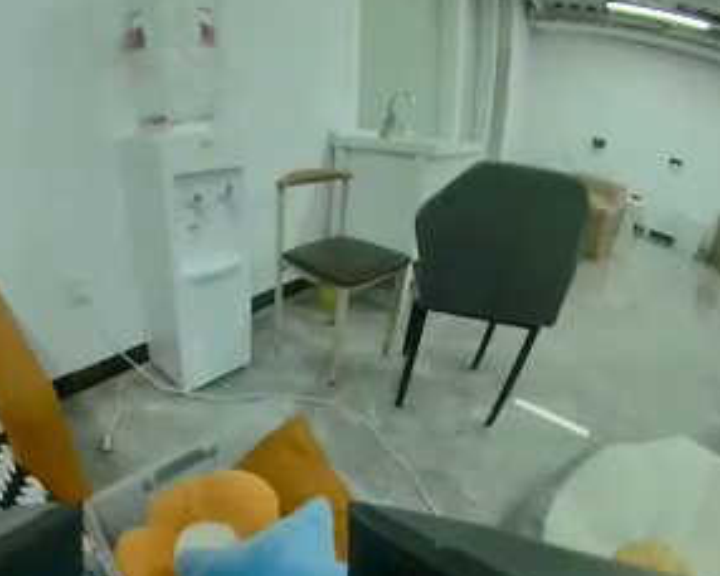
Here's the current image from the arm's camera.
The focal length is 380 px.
Give the depth of pixel (416, 343) relative to the camera. [cm]
Answer: Around 121 cm.
camera-to-pixel (361, 204) minus camera-to-pixel (396, 272)? [cm]
Answer: Around 53 cm.
Need depth of pixel (109, 23) from the camera. [cm]
Answer: Around 81 cm.
